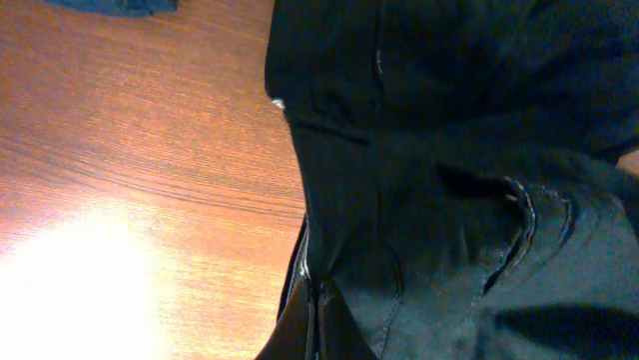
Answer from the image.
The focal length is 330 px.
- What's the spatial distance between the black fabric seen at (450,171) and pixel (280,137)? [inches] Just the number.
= 6.8
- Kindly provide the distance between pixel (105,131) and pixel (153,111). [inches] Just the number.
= 2.0
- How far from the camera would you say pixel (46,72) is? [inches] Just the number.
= 11.5
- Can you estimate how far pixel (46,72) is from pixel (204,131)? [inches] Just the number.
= 5.8
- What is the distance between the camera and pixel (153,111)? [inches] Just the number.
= 12.3
